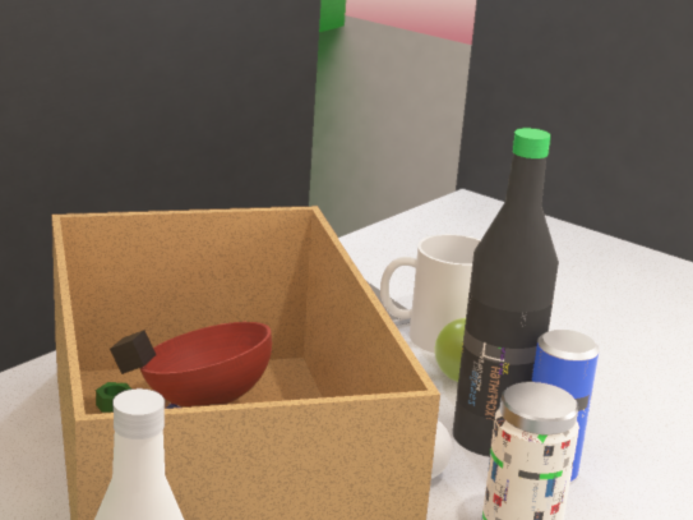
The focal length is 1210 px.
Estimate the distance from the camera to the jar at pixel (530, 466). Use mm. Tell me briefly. Roughly 955 millimetres.
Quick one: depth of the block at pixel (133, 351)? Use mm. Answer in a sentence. It's roughly 1079 millimetres from the lens.
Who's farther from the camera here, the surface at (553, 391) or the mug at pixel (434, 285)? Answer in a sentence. The mug at pixel (434, 285) is farther.
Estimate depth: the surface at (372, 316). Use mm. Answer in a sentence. The surface at (372, 316) sits about 1019 millimetres away.
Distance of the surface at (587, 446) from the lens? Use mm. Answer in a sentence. It's about 1155 millimetres away.
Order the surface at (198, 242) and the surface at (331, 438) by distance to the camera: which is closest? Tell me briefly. Going with the surface at (331, 438).
